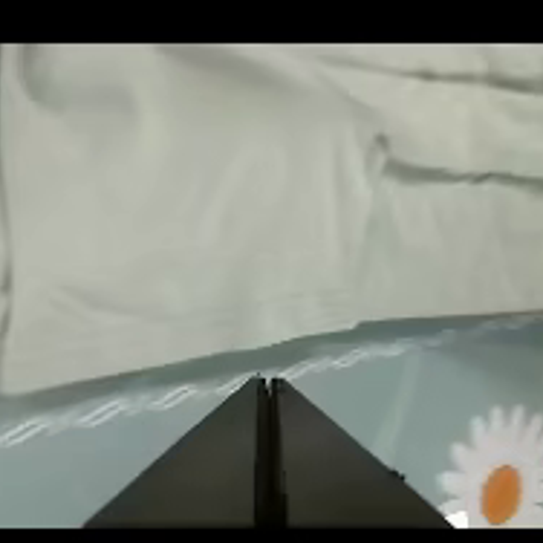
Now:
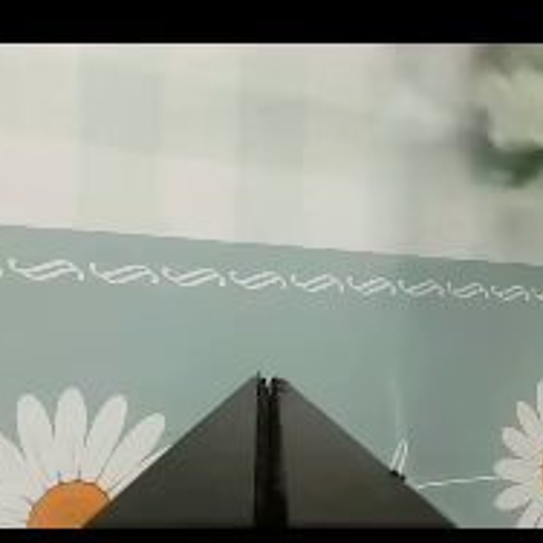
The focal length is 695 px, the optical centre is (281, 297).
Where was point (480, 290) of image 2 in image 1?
[408, 342]
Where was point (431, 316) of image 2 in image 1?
[360, 381]
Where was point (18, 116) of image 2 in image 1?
out of view
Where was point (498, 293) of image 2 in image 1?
[426, 341]
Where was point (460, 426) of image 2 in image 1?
hidden
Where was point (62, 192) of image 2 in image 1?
out of view
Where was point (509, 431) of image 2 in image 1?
[447, 473]
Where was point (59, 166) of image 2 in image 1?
out of view
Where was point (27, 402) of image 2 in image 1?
out of view
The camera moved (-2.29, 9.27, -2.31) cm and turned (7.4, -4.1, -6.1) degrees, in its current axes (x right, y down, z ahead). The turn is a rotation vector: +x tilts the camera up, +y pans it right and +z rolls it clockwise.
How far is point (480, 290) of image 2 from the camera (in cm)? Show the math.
In image 1: (408, 342)
Lens distortion: small
Corrected for the turn = (408, 342) rotated by (-7.4, 4.1, 6.1) degrees = (452, 451)
Shift in y = 451 - 290 = 161 px
Pixels from centre = 451 - 297 = 154 px
Depth = (focal length · move down - pixels from centre · move ahead) / shift = (695 · 9.27 - 154 · (-2.31)) / 161 = (6442.65 - (-355.74)) / 161 = 6798.39 / 161 = 42.2 cm
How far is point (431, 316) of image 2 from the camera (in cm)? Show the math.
In image 1: (360, 381)
Lens distortion: small
Corrected for the turn = (360, 381) rotated by (-7.4, 4.1, 6.1) degrees = (399, 486)
Shift in y = 486 - 316 = 170 px
Pixels from centre = 486 - 297 = 189 px
Depth = (focal length · move down - pixels from centre · move ahead) / shift = (695 · 9.27 - 189 · (-2.31)) / 170 = (6442.65 - (-436.59)) / 170 = 6879.24 / 170 = 40.5 cm
